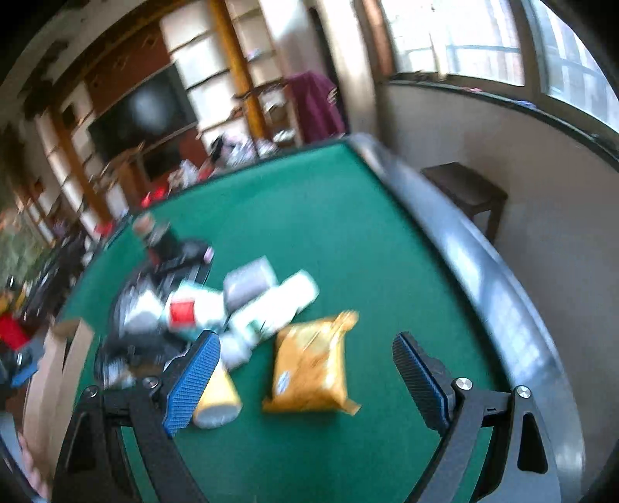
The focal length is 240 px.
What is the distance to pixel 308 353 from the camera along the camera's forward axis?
0.574 ft

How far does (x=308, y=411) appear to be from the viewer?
0.164m

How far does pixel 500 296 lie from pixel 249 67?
225.6cm

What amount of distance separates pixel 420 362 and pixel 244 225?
14.16 inches

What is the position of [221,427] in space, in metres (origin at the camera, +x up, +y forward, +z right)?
(-0.139, 0.165, -0.073)

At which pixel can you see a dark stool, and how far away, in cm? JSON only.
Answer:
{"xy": [468, 193], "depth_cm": 77.4}

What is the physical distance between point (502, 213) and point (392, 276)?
38.75 inches

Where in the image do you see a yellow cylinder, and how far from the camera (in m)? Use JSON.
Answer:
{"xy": [218, 402], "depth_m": 0.148}

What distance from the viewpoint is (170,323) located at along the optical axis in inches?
8.04

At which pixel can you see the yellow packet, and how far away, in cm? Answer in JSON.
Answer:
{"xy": [309, 367], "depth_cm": 16.4}

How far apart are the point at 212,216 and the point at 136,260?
0.671ft

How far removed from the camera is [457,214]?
0.893 feet

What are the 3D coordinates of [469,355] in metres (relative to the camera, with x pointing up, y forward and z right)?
(-0.073, 0.155, 0.138)

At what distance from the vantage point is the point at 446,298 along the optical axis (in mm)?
201

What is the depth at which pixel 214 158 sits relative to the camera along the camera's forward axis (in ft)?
5.967

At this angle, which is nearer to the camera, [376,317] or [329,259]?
[376,317]

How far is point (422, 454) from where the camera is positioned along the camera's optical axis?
11.4 centimetres

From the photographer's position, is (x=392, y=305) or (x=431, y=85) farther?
(x=431, y=85)

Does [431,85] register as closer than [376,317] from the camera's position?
No

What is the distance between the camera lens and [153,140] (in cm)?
170.1
